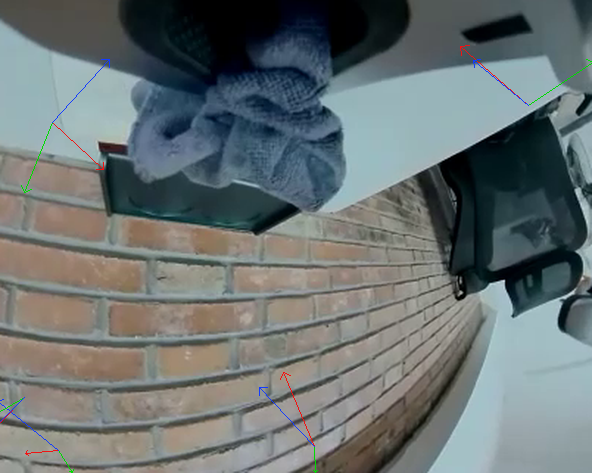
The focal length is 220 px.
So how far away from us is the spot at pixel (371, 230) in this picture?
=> Around 0.701 m
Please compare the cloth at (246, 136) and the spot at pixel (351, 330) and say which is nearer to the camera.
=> The cloth at (246, 136)
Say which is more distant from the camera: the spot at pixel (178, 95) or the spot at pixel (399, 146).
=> The spot at pixel (399, 146)
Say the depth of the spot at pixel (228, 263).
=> Around 0.352 m
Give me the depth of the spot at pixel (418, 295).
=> Around 0.838 m
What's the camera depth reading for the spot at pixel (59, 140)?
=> Around 0.176 m
